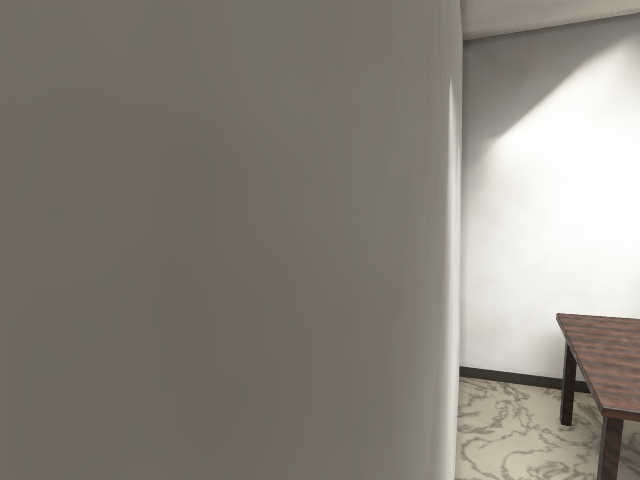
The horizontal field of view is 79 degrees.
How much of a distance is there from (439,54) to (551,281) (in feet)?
8.488

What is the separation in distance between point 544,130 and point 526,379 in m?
1.867

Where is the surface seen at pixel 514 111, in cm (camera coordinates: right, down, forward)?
(131.6, -86.9, 262.5)

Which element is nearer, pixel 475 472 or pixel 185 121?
pixel 185 121

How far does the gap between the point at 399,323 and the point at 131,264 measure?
0.309 metres

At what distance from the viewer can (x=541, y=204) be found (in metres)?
2.700

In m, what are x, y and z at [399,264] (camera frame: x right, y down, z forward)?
(0.071, 0.022, 0.348)

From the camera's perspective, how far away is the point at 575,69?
245.4 centimetres

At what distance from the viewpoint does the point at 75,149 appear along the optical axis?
6.1 centimetres

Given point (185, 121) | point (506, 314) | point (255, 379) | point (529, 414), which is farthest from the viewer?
point (506, 314)

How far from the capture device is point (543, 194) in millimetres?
2681

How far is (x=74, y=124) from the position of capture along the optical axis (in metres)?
0.061

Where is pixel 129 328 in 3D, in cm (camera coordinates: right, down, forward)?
(-3.5, 1.6, 7.1)

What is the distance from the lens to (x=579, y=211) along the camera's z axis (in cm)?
263.0

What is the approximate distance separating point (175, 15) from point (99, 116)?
3.2cm

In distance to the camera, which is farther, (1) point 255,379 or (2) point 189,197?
(1) point 255,379

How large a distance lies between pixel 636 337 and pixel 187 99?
9.256 ft

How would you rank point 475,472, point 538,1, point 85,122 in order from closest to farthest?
1. point 85,122
2. point 538,1
3. point 475,472

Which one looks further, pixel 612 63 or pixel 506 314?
pixel 506 314

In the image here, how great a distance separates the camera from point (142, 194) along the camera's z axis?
2.89 inches

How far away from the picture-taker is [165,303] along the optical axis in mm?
79

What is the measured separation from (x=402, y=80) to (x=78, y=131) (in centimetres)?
33.4

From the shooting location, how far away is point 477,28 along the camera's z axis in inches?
93.19
